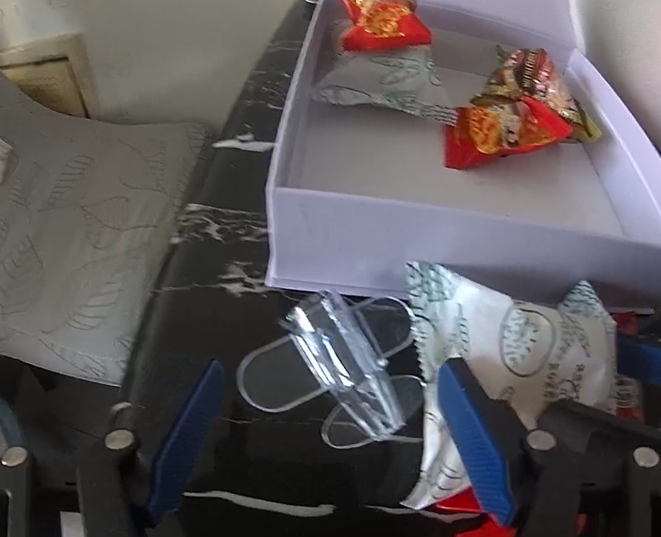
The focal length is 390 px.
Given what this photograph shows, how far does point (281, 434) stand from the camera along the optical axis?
0.139 metres

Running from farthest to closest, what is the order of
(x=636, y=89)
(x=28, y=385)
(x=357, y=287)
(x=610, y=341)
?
(x=28, y=385)
(x=636, y=89)
(x=357, y=287)
(x=610, y=341)

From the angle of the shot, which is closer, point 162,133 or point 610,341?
point 610,341

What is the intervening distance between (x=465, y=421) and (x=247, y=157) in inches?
7.21

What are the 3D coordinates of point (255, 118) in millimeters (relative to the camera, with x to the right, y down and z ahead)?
(-49, -98, 238)

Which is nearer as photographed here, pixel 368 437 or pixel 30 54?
pixel 368 437

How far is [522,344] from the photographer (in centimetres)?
11.2

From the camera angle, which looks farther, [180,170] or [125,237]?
[180,170]

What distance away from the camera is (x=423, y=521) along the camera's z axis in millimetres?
123

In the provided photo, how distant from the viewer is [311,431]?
141 mm

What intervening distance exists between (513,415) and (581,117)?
23.1 centimetres

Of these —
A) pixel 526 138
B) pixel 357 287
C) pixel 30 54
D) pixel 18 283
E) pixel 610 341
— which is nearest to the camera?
pixel 610 341

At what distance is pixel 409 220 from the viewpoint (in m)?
0.130

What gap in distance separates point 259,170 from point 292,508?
6.72 inches

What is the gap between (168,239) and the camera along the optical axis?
53.0 centimetres

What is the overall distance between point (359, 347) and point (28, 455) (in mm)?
113

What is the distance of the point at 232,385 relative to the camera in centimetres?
14.8

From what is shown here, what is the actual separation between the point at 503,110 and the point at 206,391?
0.220 meters

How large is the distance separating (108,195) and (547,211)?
61.1cm

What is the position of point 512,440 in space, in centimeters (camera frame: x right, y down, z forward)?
(4.1, 3.9, 7.5)

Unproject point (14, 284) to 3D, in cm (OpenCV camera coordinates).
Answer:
(-46.9, 2.9, 43.7)

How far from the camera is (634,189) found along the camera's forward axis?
0.195 m

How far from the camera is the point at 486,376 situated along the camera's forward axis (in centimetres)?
11.2
